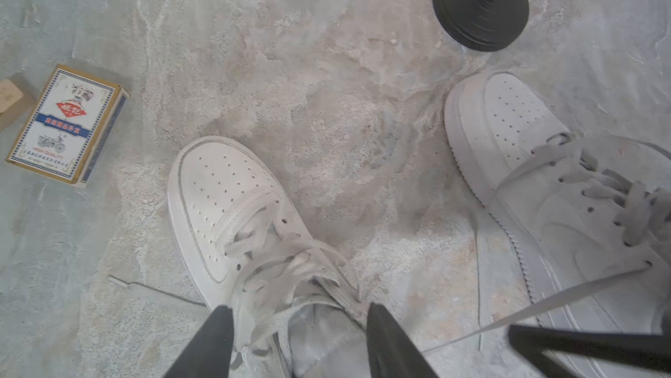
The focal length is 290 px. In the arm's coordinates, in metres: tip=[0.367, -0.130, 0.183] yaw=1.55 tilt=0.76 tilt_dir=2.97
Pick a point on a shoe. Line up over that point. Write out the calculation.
Shoe: at (260, 269)
Going straight down, the gripper lands at: (282, 279)
Gap right in the picture ≈ -0.014 m
Gap up in the picture ≈ 0.005 m
Picture right, in the arm's axes = (cos(yaw), sin(yaw)) = (cos(1.55), sin(1.55)) = (0.021, 1.000)
Picture up, in the arm's axes = (-sin(yaw), cos(yaw)) = (-1.000, 0.021)
Move = gap right · picture right + gap up · picture up = -0.014 · (0.021, 1.000) + 0.005 · (-1.000, 0.021) = (-0.005, -0.014) m
Goal = tip + move = (0.367, -0.130) + (-0.005, -0.014) = (0.362, -0.144) m
Distance to move = √((-0.005)² + (-0.014)²) = 0.015 m
Lined up already (within 0.02 m)? 0.015 < 0.02, so yes
